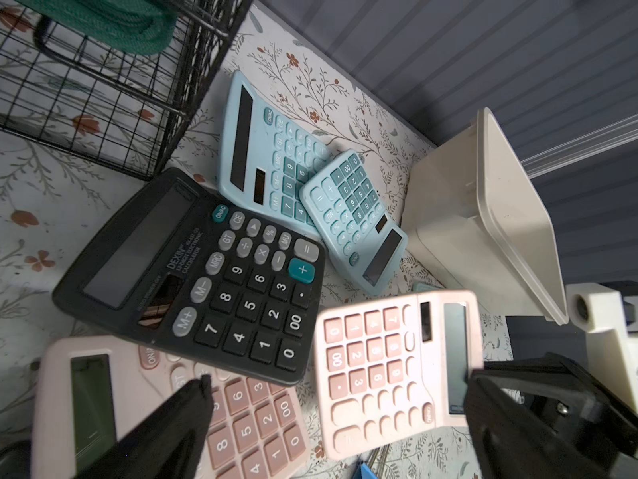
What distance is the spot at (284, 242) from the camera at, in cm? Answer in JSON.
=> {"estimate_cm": 22.2}
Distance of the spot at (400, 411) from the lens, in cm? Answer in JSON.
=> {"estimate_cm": 20.7}
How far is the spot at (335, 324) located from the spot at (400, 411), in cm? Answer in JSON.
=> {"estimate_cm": 8.4}
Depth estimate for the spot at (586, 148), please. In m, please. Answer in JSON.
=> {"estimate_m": 0.588}
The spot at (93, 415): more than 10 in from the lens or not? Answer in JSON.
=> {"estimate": false}
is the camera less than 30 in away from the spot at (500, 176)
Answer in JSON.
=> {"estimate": true}
